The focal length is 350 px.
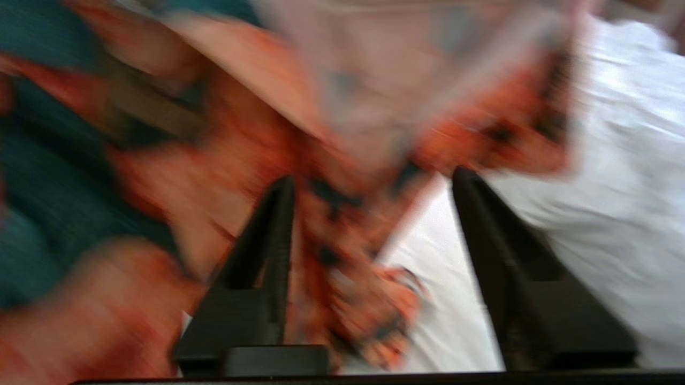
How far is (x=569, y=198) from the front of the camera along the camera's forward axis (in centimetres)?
99.8
